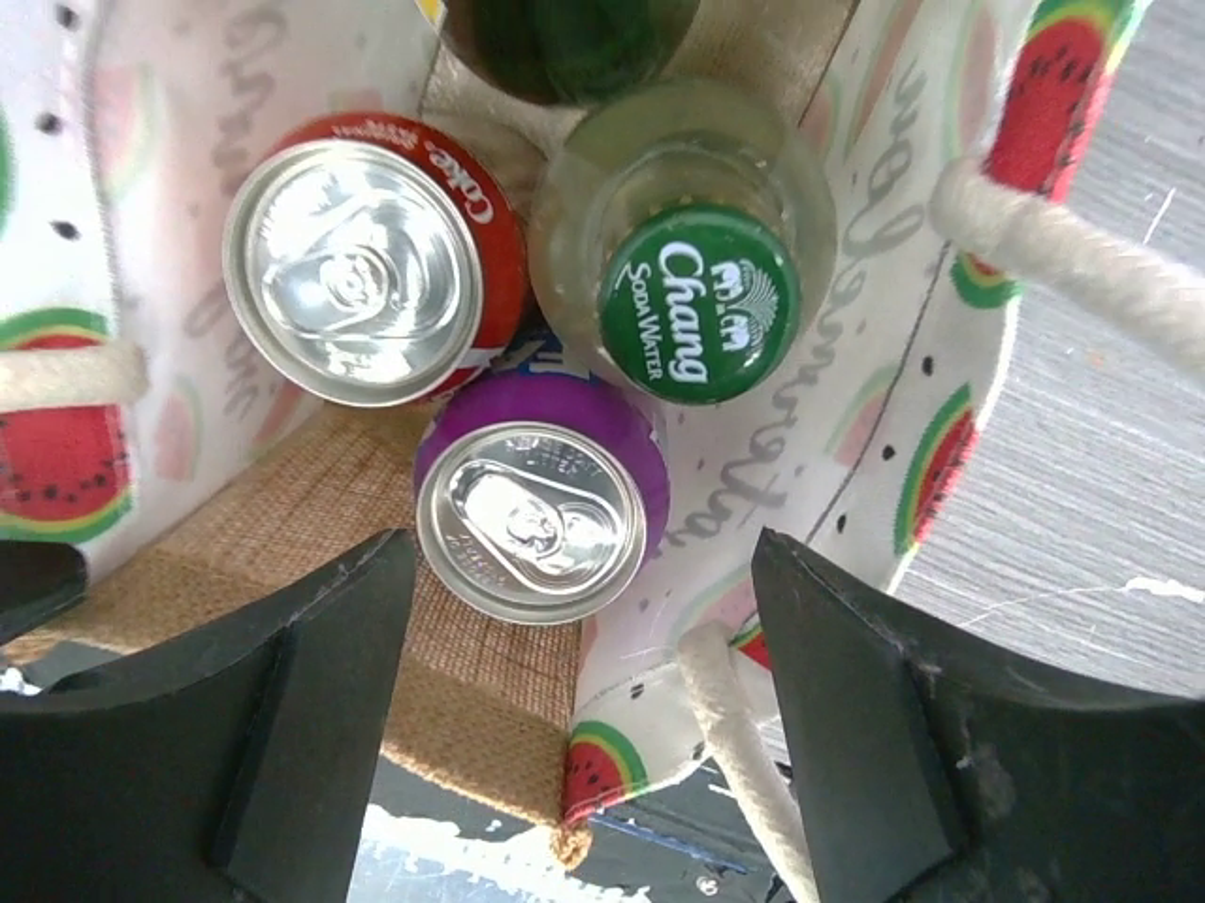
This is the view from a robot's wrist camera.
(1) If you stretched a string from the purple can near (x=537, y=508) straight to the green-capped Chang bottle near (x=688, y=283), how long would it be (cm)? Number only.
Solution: 8.3
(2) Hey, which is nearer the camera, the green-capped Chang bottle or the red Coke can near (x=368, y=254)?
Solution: green-capped Chang bottle
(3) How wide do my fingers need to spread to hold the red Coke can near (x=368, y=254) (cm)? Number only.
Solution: 6.1
